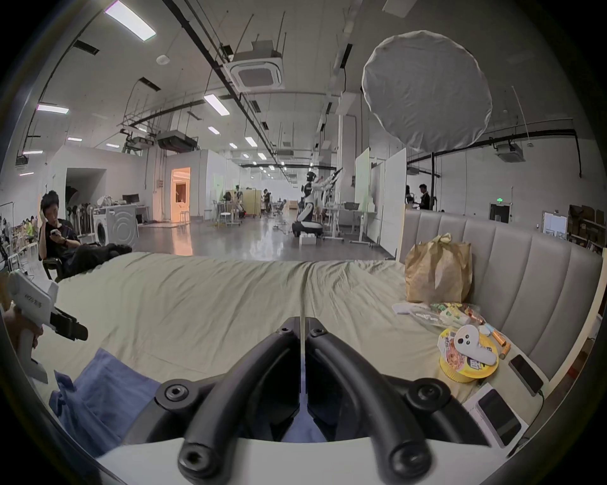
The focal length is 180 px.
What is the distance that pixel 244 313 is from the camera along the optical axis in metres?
0.52

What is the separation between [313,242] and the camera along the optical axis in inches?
141.34

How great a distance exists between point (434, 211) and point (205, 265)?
4.126 feet

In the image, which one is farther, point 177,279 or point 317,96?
point 317,96

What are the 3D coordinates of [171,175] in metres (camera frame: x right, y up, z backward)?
(-5.441, 2.777, -5.701)

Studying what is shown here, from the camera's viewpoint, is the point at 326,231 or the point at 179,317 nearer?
the point at 179,317

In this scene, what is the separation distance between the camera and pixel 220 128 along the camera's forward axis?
598.9 centimetres

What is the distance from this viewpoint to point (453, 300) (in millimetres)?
464

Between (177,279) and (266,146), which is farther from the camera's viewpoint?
(266,146)

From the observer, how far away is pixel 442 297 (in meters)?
0.49

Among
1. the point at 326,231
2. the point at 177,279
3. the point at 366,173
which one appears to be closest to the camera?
the point at 177,279

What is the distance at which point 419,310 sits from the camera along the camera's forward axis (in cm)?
51.4

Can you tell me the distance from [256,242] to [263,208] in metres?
3.64

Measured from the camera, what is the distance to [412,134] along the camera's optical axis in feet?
2.95

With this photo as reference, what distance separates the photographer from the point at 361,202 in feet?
12.92

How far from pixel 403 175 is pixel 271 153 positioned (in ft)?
19.88

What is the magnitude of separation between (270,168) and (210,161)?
2.49 m

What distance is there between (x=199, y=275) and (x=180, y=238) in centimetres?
403.0

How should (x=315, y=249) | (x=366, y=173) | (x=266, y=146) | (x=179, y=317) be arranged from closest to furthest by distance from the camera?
(x=179, y=317), (x=315, y=249), (x=366, y=173), (x=266, y=146)

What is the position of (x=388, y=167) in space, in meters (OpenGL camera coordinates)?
(1.569, 1.395, -2.901)

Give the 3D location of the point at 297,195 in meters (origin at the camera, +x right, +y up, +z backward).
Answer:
(-0.238, 1.885, -6.951)

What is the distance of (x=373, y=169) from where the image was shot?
3.81m

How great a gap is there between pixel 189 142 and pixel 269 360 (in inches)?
313.24
